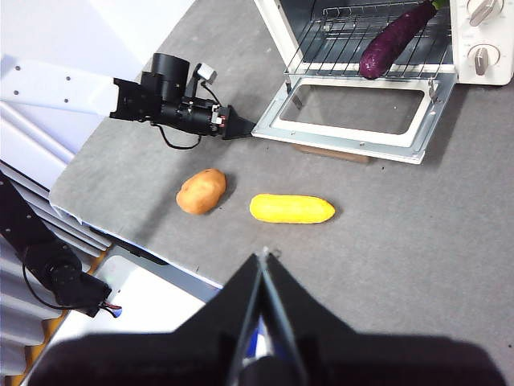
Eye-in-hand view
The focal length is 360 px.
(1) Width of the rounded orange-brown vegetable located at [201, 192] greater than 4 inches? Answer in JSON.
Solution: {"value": false}
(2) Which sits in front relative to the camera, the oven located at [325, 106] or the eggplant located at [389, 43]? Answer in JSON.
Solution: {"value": "eggplant"}
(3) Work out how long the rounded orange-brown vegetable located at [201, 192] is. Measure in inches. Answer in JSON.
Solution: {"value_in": 3.6}
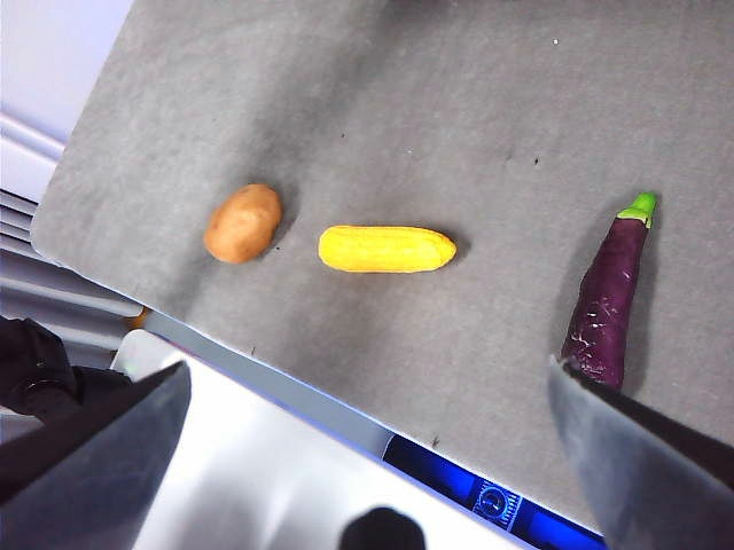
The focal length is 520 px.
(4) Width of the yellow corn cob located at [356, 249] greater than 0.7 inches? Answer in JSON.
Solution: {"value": true}
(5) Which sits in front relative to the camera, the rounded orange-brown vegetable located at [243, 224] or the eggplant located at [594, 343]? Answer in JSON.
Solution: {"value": "eggplant"}
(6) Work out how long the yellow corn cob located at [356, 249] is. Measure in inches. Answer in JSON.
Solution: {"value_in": 5.0}
